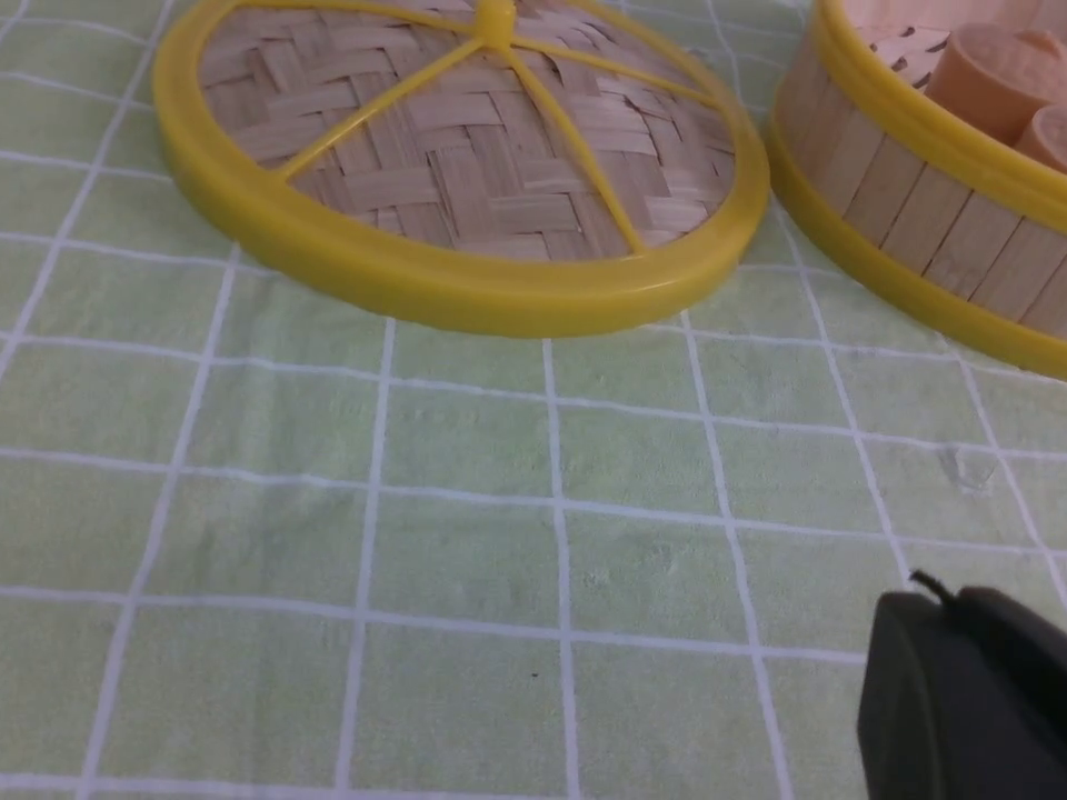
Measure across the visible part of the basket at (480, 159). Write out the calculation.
Real span ≈ 20.6 cm
Edge pixels: (170, 168), (763, 168)
Span in pixels = 763 − 170 = 593 px
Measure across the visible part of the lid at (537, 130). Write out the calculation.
Real span ≈ 18.2 cm
Edge pixels: (225, 130), (728, 130)
Span in pixels = 728 − 225 = 503 px
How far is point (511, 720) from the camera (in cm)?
21.7
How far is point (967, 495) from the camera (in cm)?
29.9
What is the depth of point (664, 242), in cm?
32.3
